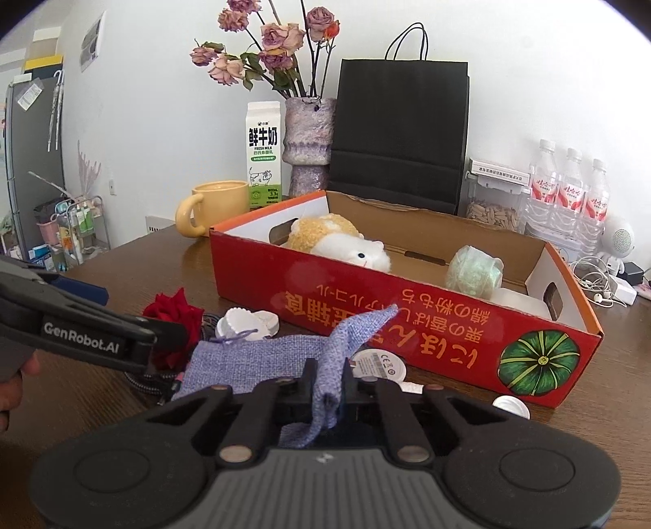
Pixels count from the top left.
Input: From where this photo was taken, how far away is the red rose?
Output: The depth of the red rose is 0.193 metres.
